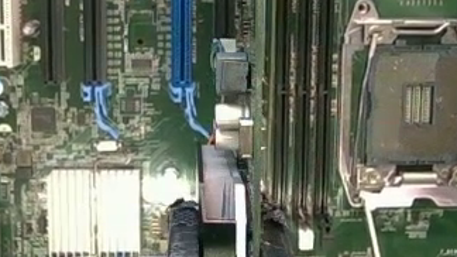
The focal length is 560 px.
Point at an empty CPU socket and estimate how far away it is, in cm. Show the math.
Location: (421, 103)
Endpoints: (422, 47), (422, 164)
Span in pixels = 164 − 47 = 117 px
True span ≈ 5.8 cm
Distance = focal length × true span ÷ span in pixels = 560 × 5.8 ÷ 117 = 27.8 cm
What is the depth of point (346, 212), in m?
0.28
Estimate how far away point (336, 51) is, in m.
0.27
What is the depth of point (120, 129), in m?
0.27
